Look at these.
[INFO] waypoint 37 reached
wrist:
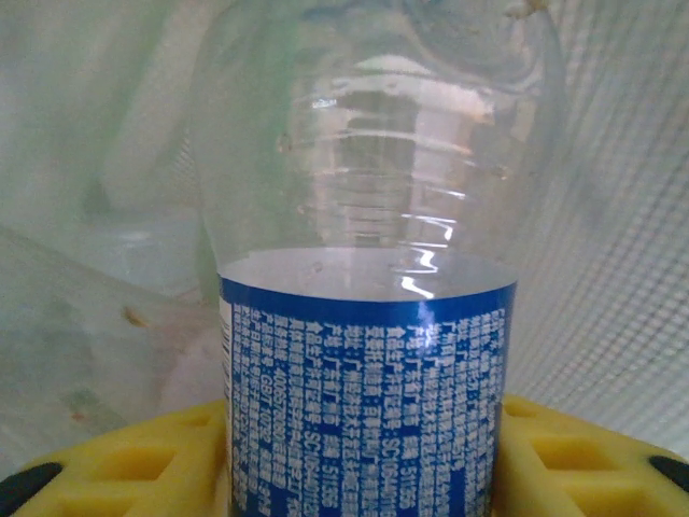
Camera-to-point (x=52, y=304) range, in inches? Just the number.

9.8

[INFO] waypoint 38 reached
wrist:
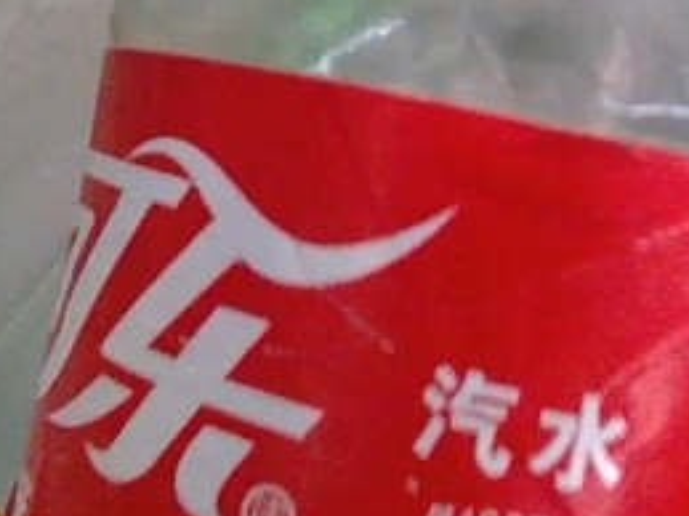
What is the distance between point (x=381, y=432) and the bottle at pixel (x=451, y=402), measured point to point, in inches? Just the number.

0.2

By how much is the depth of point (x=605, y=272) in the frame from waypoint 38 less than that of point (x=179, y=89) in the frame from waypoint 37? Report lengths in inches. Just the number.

9.8

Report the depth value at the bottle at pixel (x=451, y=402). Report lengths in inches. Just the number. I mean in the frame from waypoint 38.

2.5

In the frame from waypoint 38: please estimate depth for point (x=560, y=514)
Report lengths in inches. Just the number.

2.5

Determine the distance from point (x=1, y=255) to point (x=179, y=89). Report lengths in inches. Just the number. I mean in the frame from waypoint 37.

6.3

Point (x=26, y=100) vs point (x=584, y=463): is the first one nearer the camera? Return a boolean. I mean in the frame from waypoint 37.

false

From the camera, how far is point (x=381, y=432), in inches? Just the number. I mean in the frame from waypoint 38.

2.5

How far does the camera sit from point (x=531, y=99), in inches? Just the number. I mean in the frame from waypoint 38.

2.6

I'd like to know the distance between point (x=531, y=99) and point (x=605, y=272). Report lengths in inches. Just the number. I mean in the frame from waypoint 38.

0.5

